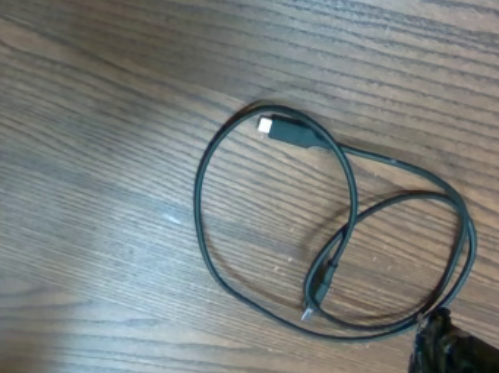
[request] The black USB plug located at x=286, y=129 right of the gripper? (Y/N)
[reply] Y
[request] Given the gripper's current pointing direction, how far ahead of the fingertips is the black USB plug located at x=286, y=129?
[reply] 0.171 m
